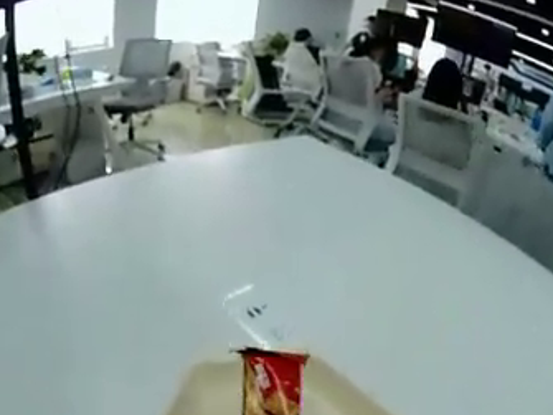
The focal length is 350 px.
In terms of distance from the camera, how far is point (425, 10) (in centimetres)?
563.0

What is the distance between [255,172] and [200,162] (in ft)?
0.431

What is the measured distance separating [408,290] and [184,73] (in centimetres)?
497.3

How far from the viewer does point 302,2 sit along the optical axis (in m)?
5.553

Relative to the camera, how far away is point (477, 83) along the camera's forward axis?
222.9cm

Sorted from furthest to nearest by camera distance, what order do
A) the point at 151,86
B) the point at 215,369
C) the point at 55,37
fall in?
the point at 55,37
the point at 151,86
the point at 215,369

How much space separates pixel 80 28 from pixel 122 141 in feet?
7.700

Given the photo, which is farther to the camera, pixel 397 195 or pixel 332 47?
pixel 332 47

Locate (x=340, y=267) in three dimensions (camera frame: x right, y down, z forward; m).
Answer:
(0.094, 0.085, 0.500)

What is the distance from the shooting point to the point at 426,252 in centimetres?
57.1

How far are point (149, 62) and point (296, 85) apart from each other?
1.430m

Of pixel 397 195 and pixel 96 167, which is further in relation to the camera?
pixel 96 167

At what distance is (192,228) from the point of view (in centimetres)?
54.0

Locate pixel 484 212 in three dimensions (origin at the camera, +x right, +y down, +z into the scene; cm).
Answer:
(53.0, -1.0, 78.4)

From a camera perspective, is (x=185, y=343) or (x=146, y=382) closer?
(x=146, y=382)

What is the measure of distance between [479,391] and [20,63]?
9.650 ft

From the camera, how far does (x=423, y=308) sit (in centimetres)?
43.9

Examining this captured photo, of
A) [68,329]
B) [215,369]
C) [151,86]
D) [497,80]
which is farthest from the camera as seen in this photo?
[497,80]

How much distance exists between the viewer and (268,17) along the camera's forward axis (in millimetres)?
5322

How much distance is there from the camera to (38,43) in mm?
3346

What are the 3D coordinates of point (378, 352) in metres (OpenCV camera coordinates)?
(0.119, 0.162, 0.362)

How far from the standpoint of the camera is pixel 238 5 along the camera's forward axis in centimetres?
493.5

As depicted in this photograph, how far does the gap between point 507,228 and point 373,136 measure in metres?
1.392
